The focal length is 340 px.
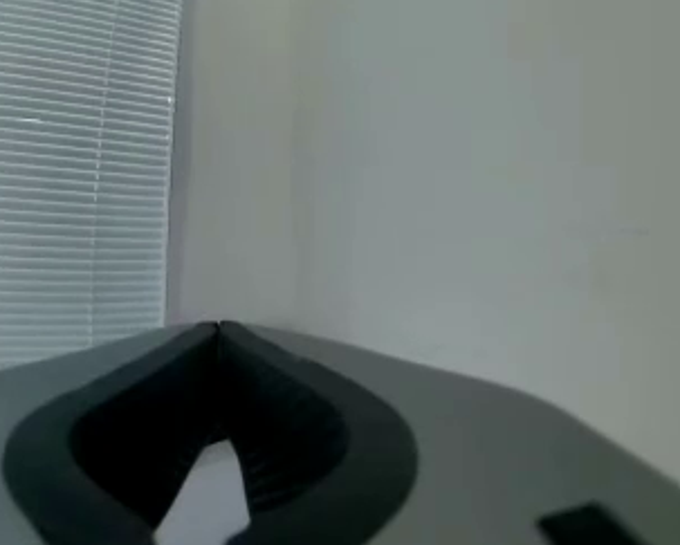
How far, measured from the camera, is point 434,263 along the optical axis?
562mm

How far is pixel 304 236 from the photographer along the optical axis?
2.579ft

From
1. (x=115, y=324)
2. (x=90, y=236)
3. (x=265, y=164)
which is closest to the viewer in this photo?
(x=90, y=236)

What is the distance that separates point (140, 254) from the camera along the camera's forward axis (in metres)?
0.619

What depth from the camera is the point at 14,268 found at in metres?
0.452

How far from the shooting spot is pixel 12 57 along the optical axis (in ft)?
1.143

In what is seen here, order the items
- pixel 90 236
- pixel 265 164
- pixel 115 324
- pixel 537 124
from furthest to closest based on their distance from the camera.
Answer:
pixel 265 164, pixel 115 324, pixel 90 236, pixel 537 124

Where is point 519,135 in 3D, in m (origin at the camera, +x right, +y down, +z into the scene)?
(0.250, -0.164, 0.437)

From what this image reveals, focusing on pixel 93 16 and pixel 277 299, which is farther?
pixel 277 299

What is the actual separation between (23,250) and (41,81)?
1.129ft

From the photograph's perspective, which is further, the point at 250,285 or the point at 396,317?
the point at 250,285

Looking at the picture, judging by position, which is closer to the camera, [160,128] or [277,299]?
[160,128]

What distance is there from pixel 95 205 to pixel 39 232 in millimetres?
124

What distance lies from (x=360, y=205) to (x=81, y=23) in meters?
0.701

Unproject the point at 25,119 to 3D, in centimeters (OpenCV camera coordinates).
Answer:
(-57.5, -25.4, 40.4)

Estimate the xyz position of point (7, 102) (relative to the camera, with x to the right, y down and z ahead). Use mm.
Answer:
(-605, -283, 370)

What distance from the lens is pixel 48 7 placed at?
36.4 centimetres

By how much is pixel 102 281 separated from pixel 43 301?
0.123 metres

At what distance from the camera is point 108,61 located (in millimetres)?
486

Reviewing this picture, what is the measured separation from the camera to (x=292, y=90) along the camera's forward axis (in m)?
0.758

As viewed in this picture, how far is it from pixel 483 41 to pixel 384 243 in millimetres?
361

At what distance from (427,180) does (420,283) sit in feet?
0.536

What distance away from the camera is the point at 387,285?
63.4cm
